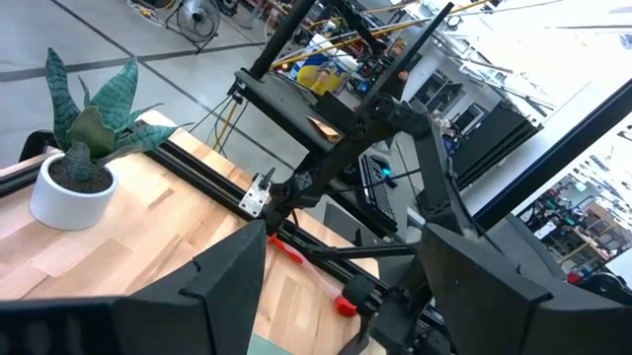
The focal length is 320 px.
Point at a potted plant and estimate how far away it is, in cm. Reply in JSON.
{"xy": [100, 133], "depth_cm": 39.0}
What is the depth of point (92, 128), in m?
0.38
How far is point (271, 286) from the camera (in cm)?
62.8
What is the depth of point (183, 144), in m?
0.79
